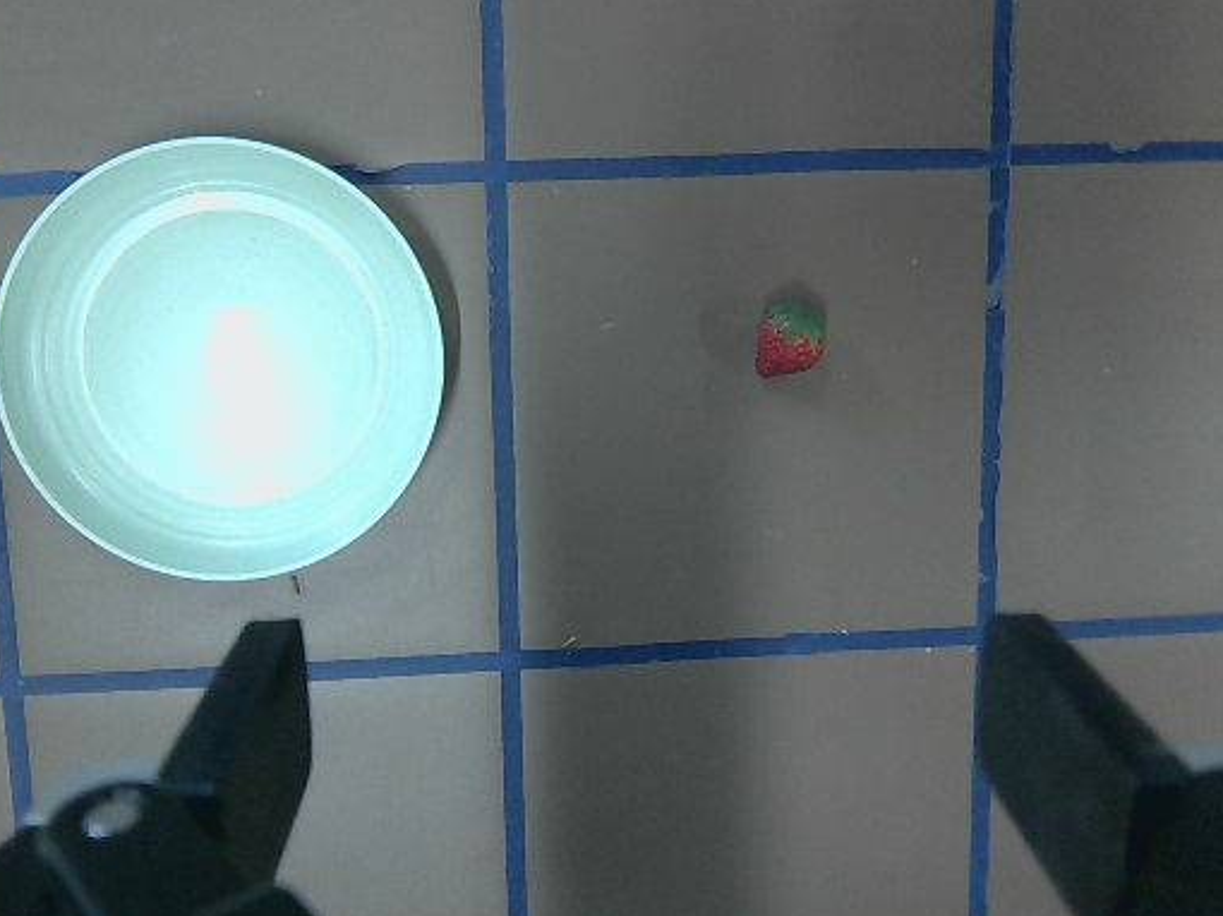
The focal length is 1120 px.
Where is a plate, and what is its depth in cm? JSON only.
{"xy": [214, 341], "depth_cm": 51.0}
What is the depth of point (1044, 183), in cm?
53.2
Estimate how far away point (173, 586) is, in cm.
53.2
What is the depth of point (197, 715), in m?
0.118
